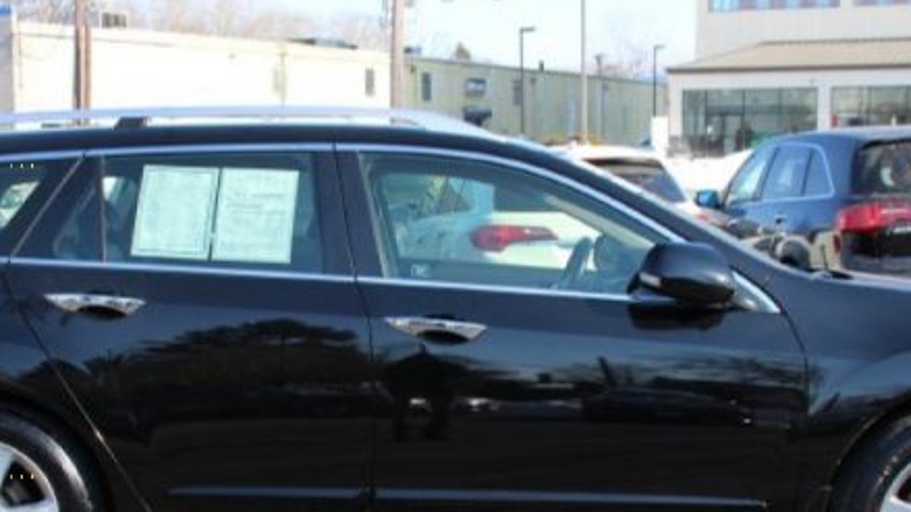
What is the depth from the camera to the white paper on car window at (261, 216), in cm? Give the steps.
Edges: (256, 168), (256, 263)
True span parallel to the image plane ≈ 31.7 cm
Span in pixels = 263 - 168 = 95 px
Focal length ≈ 1510 px
Depth = focal length · true span / span in pixels = 1510 · 31.7 / 95 = 503.9 cm
